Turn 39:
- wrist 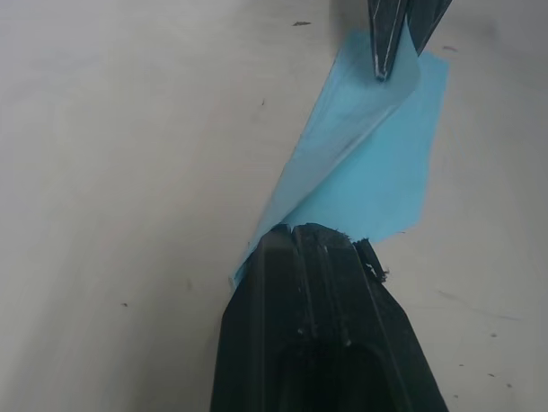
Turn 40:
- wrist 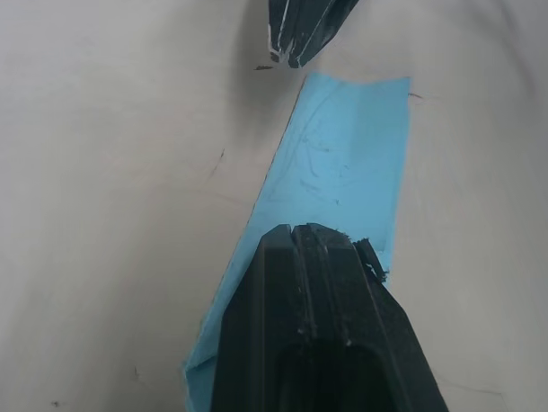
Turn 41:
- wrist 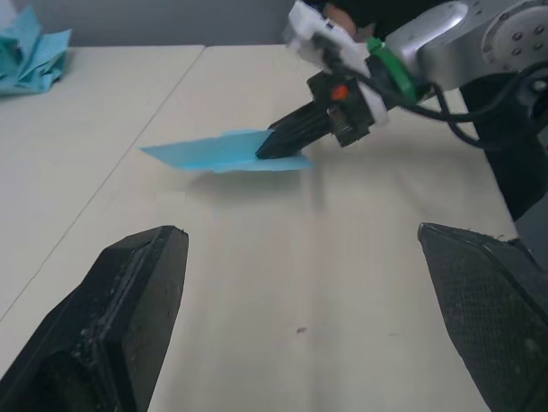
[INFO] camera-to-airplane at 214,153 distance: 31 cm.
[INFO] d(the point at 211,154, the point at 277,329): 16 cm.
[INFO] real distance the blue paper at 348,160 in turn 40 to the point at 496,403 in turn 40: 8 cm.
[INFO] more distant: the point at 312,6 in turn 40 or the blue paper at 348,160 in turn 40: The blue paper at 348,160 in turn 40.
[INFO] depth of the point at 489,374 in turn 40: 9 cm.
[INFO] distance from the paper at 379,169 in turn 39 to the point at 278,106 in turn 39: 4 cm.
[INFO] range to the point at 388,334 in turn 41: 23 cm.
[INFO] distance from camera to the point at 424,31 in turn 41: 26 cm.
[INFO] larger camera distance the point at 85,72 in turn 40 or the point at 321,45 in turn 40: The point at 85,72 in turn 40.
